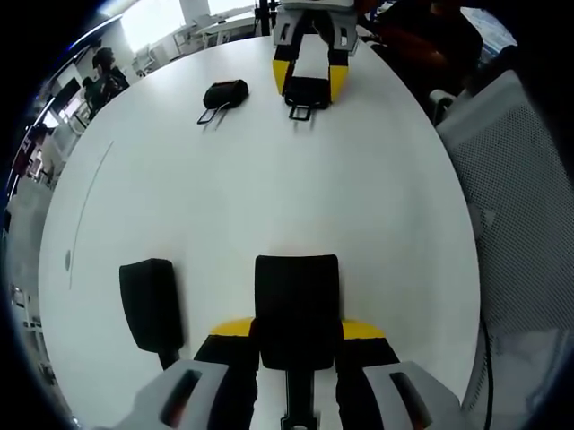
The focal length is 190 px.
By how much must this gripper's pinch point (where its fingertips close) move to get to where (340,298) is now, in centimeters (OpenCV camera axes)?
(2.7, -1.0, 1.2)

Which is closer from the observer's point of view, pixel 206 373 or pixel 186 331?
pixel 206 373

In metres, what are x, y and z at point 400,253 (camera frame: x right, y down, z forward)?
(0.082, 0.018, 0.136)

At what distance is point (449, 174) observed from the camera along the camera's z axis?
0.160m

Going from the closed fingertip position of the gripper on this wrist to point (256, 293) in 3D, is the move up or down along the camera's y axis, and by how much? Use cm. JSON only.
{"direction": "up", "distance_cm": 2.3}

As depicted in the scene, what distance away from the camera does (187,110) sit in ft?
0.670

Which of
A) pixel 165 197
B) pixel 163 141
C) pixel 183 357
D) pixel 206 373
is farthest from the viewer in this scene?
pixel 163 141

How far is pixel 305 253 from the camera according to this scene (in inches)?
5.43

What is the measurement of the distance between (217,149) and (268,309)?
0.163 meters

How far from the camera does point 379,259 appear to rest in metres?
0.135

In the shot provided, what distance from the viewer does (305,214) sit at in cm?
14.7

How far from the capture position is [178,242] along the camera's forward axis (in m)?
0.143

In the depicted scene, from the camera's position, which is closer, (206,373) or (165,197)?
(206,373)

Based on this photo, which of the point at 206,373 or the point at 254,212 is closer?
the point at 206,373

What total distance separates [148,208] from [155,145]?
10.3 centimetres

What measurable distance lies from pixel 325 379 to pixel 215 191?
18.0cm

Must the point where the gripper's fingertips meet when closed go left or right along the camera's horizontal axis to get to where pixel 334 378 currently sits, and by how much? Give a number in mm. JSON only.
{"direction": "right", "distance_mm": 24}

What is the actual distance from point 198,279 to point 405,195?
0.628 ft

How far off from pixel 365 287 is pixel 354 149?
127mm

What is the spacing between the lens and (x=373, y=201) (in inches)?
5.89

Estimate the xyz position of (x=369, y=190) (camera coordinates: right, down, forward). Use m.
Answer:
(0.062, -0.035, 0.153)

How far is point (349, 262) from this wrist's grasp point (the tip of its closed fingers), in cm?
5.3

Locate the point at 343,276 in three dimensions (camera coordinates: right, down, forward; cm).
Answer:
(3.3, 3.3, 13.2)

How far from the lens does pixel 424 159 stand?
0.165 metres

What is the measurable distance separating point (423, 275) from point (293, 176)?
13.9cm

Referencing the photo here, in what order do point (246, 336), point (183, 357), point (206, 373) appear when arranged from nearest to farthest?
point (206, 373), point (246, 336), point (183, 357)

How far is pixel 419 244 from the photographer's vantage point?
13.7 centimetres
